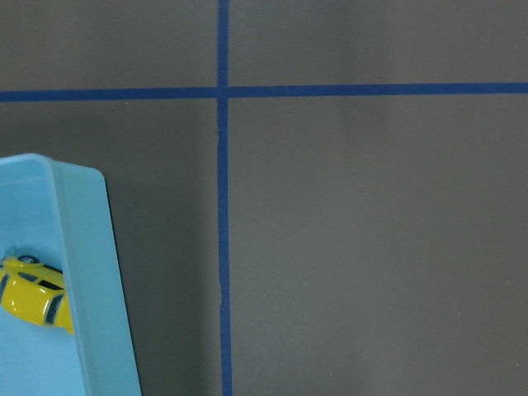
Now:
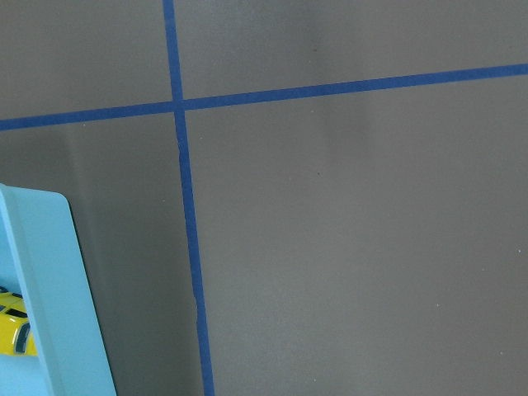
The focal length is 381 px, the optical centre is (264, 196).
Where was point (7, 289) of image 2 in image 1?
[38, 260]
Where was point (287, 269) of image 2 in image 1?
[314, 265]
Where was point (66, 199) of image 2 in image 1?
[103, 175]
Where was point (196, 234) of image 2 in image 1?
[228, 222]
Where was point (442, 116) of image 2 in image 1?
[486, 127]
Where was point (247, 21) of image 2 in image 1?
[299, 12]
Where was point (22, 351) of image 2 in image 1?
[51, 322]
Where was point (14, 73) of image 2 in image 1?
[60, 44]
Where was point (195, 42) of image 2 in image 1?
[245, 29]
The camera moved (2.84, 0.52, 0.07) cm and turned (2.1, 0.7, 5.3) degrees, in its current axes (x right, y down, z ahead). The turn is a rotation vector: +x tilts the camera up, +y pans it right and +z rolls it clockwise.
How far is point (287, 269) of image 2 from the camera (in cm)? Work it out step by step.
Same point in image 1: (314, 265)
Lens distortion: small
Without the rotation = (314, 265) rotated by (-2.1, -0.7, -5.3) degrees = (316, 275)
Disparity in x = 316 - 287 = 29 px
Pixels from centre = 316 - 264 = 52 px
Depth = (focal length × move right - pixels from centre × move ahead) / disparity = (381 × 2.84 - 52 × 0.07) / 29 = (1082.04 - 3.64) / 29 = 1078.4 / 29 = 37.2 cm
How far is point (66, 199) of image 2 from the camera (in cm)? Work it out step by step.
Same point in image 1: (103, 175)
Lens distortion: small
Without the rotation = (103, 175) rotated by (-2.1, -0.7, -5.3) degrees = (97, 204)
Disparity in x = 97 - 66 = 31 px
Pixels from centre = 97 - 264 = -167 px
Depth = (focal length × move right - pixels from centre × move ahead) / disparity = (381 × 2.84 - (-167) × 0.07) / 31 = (1082.04 - (-11.69)) / 31 = 1093.73 / 31 = 35.3 cm
